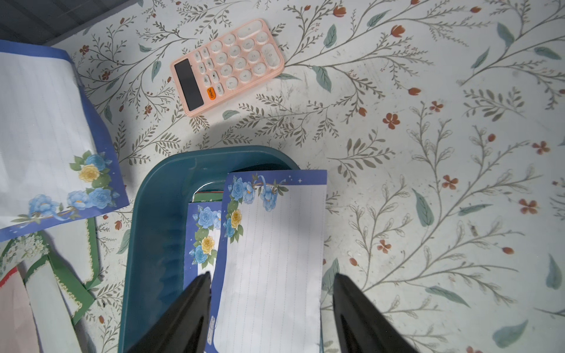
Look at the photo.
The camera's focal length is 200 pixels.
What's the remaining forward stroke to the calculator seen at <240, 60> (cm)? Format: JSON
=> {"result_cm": 22.6}
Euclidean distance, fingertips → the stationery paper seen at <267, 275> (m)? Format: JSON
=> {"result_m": 0.083}
